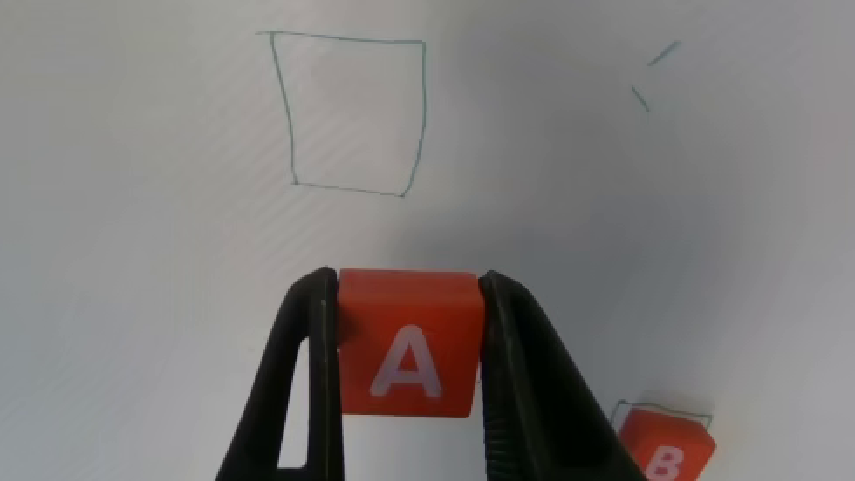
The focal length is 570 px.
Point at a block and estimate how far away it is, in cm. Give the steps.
Position in the image: (410, 312)
Endpoints: (407, 415), (412, 272)
Apparent size = √((412 - 407)² + (415 - 272)²) = 143 px
Physical size ≈ 3.1 cm
Depth = focal length · physical size / apparent size = 570 · 3.1 / 143 = 12.4 cm
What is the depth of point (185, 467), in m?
0.259
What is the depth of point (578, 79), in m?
0.175
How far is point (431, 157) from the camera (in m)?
0.189
